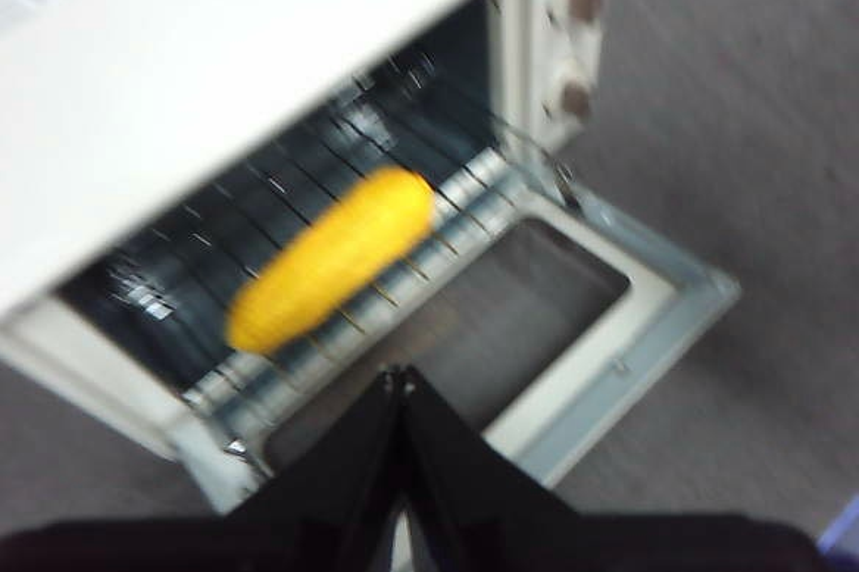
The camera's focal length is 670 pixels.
Q1. What's the lateral misalignment of the corn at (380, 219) relative to the jaws in meters?
A1. For the corn: 0.011 m left.

Q2. How far does the hand have to reach forward to get level with the corn in meters?
A2. Estimated 0.241 m.

